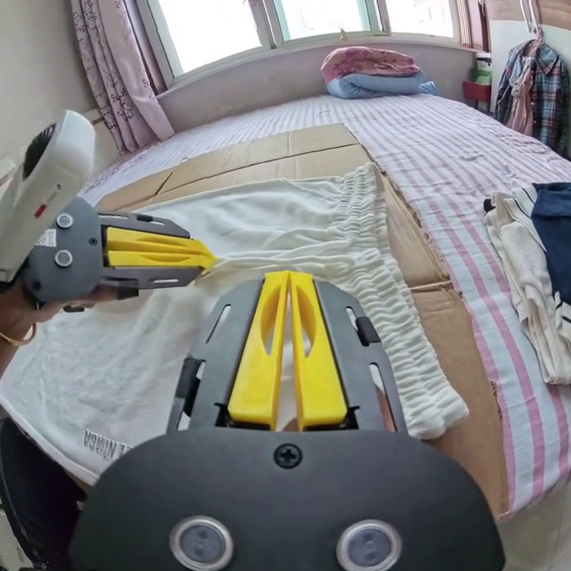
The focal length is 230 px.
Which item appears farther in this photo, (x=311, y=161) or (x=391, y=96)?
(x=391, y=96)

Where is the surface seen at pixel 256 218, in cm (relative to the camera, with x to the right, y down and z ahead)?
(-5.5, -12.9, 43.9)

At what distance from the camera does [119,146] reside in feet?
5.99

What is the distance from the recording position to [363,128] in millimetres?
801

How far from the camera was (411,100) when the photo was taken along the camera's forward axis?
3.392 feet

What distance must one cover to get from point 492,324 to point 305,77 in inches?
91.33

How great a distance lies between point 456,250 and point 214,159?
0.88 m

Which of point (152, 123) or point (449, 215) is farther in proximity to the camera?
point (152, 123)

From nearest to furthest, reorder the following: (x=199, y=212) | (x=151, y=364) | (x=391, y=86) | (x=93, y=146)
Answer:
1. (x=151, y=364)
2. (x=199, y=212)
3. (x=391, y=86)
4. (x=93, y=146)

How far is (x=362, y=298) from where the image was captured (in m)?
0.24

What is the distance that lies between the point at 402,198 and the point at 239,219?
1.042ft

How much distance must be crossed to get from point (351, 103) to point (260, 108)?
90.0cm

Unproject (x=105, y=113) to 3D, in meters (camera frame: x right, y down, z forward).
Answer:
(-1.819, -1.706, 1.562)

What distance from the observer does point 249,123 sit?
4.309 feet

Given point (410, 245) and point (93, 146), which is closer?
point (410, 245)

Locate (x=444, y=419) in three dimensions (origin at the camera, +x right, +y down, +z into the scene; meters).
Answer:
(0.124, 0.106, 0.143)

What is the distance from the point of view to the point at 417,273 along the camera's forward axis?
10.83 inches

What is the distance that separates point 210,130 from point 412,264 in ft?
5.86

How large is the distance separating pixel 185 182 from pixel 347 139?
1.904 feet

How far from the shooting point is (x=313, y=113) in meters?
1.12

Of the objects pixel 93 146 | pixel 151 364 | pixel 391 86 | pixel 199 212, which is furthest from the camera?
pixel 93 146

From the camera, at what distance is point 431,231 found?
13.86 inches

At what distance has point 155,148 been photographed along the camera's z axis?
1645 mm
